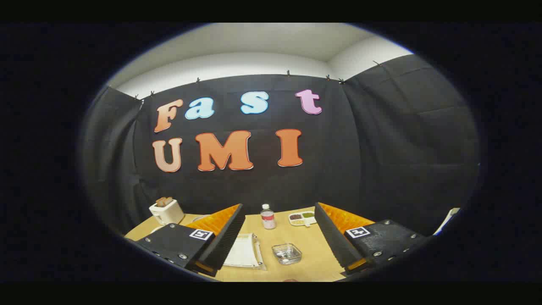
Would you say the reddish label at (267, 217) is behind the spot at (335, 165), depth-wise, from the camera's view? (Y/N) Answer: N
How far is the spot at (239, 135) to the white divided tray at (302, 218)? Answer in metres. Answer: 0.689 metres
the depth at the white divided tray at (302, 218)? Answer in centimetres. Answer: Roughly 74.4 centimetres from the viewpoint.
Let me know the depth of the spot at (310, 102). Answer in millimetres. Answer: The depth is 843 millimetres.
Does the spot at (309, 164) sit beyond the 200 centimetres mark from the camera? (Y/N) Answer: N
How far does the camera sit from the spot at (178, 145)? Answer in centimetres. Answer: The depth is 69.9 centimetres.
